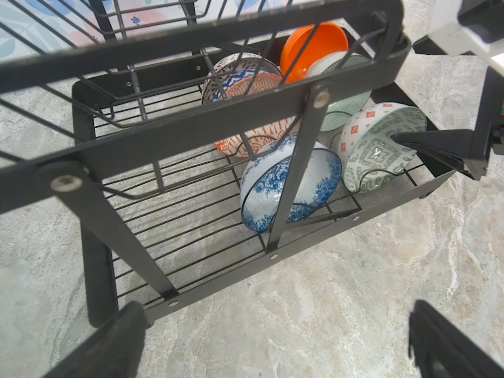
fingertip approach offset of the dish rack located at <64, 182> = 14 millimeters
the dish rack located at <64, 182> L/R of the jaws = left
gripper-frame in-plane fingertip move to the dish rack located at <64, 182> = left by 68 millimeters, up by 42 millimeters
